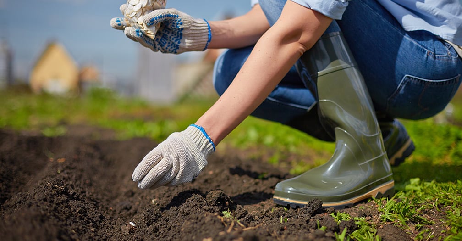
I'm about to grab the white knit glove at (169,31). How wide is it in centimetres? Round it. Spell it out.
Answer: Ten centimetres
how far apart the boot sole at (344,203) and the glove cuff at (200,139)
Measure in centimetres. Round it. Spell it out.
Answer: Thirty-four centimetres
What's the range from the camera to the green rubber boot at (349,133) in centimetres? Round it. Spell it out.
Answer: One hundred seven centimetres
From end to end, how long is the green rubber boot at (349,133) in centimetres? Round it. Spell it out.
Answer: Thirty-seven centimetres
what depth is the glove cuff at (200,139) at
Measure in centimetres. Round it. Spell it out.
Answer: Ninety-six centimetres
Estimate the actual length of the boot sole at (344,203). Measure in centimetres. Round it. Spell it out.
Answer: Twenty-six centimetres
